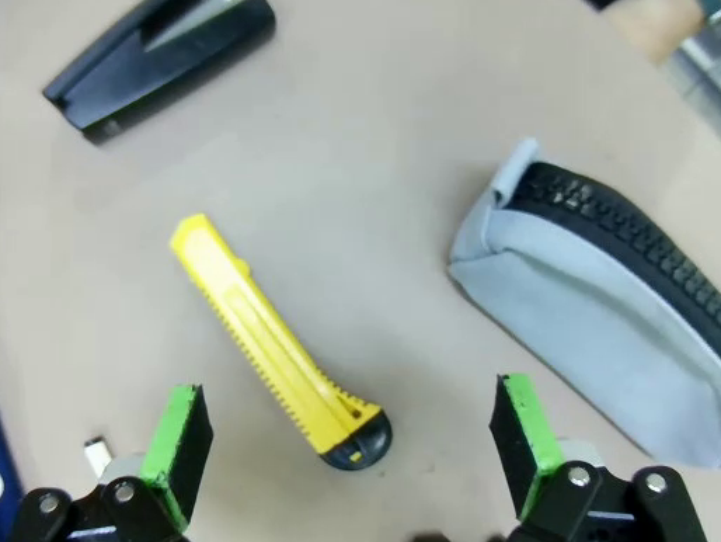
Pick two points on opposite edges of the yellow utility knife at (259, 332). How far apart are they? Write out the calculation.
Real span ≈ 14.6 cm
Endpoints: (172, 238), (376, 460)
Span in pixels = √((376 - 172)² + (460 - 238)²) = 301 px
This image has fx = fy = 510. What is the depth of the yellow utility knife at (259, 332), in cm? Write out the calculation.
Depth = focal length × real span / span in pixels = 510 × 14.6 / 301 = 24.7 cm
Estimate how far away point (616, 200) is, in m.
0.180
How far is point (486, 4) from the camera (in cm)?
27.7
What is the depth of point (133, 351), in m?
0.237
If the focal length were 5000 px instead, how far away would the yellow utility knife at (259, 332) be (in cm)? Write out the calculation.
Depth = focal length × real span / span in pixels = 5000 × 14.6 / 301 = 242.5 cm
